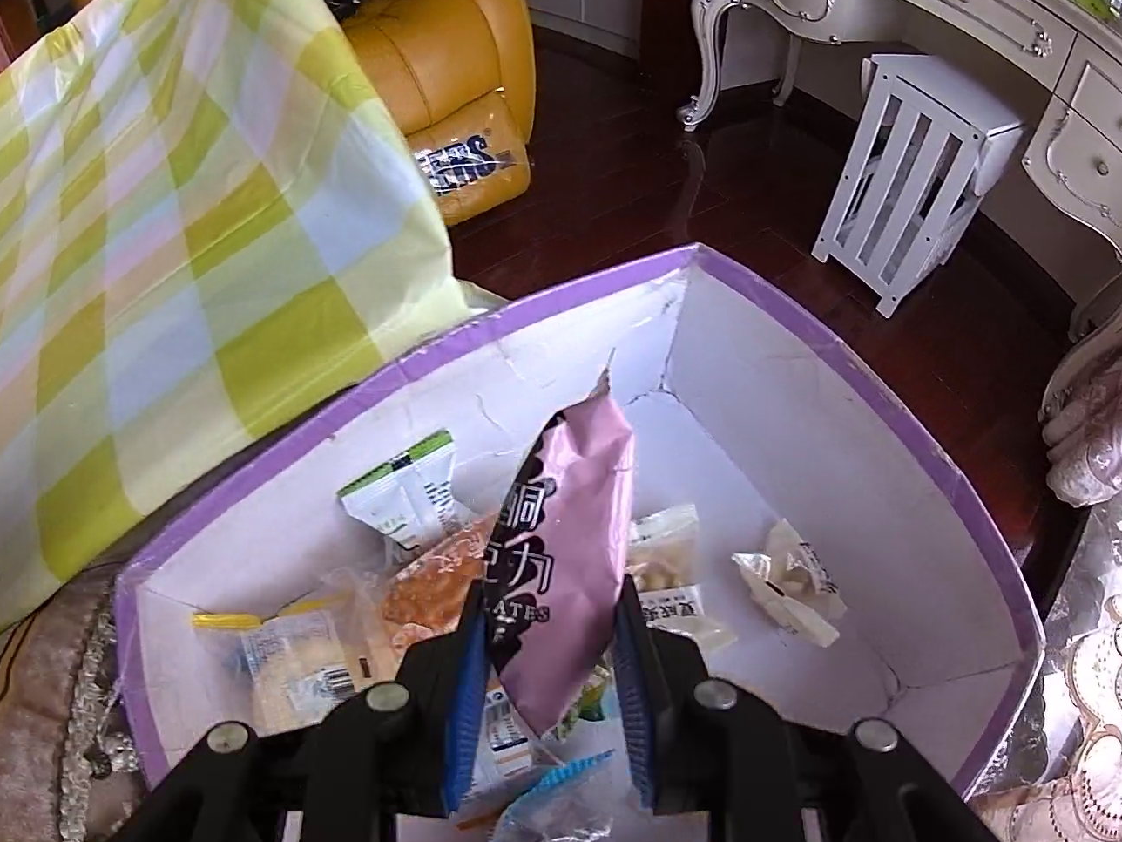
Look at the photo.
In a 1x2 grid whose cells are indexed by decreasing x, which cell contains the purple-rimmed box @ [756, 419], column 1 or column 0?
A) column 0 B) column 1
A

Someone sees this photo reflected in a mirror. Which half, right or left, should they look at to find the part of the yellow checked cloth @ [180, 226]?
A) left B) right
B

